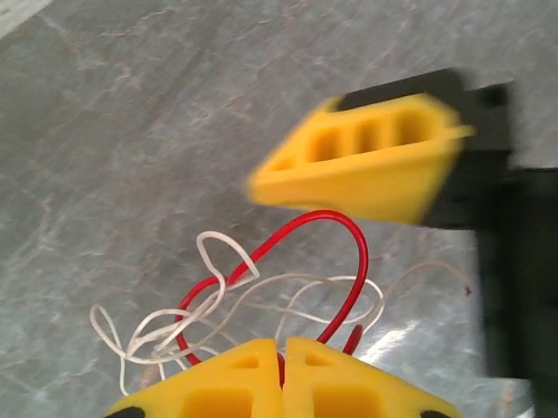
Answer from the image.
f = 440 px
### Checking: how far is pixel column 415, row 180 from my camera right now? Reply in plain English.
The distance from the camera to pixel column 415, row 180 is 0.124 meters.

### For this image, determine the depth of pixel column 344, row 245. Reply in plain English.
Along the camera's viewing axis, pixel column 344, row 245 is 0.274 meters out.

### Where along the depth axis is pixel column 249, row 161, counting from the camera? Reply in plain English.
Relative to the camera, pixel column 249, row 161 sits at a depth of 0.266 meters.

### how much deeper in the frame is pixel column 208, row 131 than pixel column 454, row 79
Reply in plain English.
The depth offset of pixel column 208, row 131 relative to pixel column 454, row 79 is 0.144 meters.

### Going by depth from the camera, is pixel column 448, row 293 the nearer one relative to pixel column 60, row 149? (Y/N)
N

